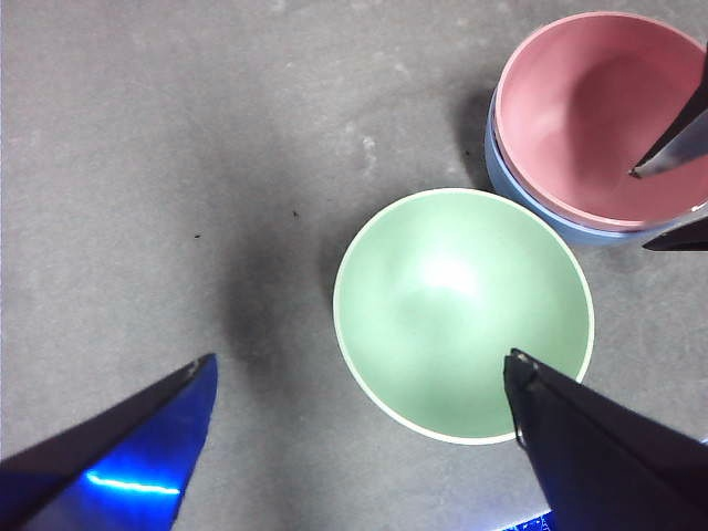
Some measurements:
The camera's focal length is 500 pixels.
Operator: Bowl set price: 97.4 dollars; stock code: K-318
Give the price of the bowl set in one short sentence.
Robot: The bowl set costs 97.4 dollars.
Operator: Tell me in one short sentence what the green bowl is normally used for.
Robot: It is normally used for holding or serving food.
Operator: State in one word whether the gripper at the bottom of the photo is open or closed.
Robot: Open
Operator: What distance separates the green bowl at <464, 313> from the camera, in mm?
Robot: roughly 361mm
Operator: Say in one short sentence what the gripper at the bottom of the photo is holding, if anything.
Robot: The gripper at the bottom isn't holding anything.
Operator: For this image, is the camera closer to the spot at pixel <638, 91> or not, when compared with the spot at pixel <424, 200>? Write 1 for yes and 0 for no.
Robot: 0
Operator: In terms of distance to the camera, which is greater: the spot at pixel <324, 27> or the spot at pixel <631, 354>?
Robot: the spot at pixel <324, 27>
